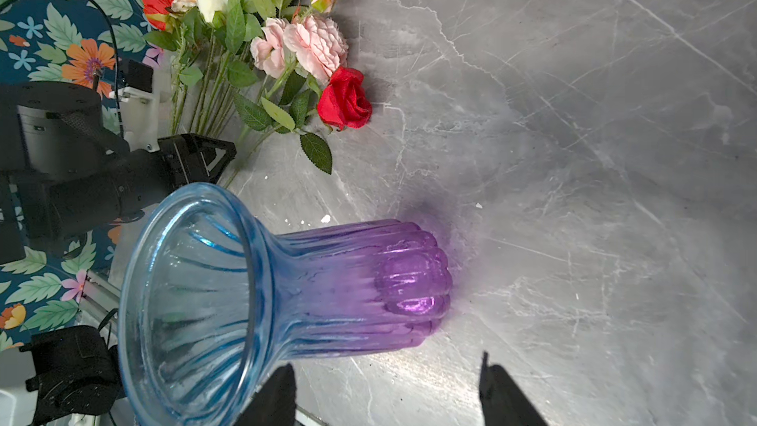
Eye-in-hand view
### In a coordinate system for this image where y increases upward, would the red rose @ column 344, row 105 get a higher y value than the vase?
yes

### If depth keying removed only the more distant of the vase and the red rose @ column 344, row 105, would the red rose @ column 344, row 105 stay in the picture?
no

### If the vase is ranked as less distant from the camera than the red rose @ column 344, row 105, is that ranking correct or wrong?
correct

